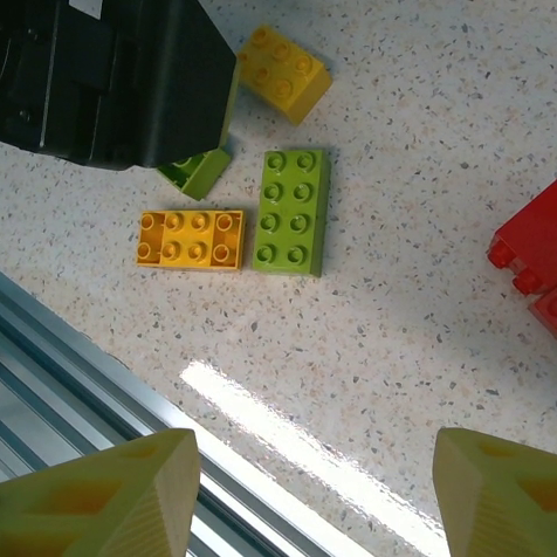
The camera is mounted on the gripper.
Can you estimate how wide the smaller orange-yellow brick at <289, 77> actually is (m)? About 0.03 metres.
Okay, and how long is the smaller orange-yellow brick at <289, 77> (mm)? About 50 millimetres.
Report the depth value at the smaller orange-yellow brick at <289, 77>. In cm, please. About 24 centimetres.
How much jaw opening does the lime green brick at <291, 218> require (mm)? About 34 millimetres.
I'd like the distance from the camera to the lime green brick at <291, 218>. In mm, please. About 228 millimetres.
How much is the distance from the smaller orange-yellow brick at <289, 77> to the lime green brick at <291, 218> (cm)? About 8 centimetres.
